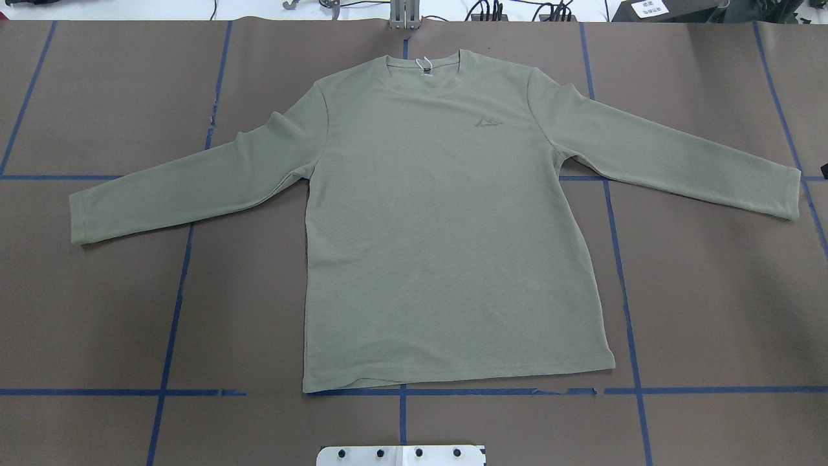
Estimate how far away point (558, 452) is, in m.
0.729
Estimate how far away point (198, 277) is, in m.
0.823
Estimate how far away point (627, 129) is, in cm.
94.0
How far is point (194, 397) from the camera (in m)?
0.750
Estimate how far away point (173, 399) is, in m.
0.747
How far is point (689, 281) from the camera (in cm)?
82.7
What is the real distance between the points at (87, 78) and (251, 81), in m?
0.356
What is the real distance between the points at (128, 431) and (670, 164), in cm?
109.5
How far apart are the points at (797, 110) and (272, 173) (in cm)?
111.8
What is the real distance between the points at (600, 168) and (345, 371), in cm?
62.1
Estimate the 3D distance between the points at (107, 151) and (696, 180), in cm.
118.1
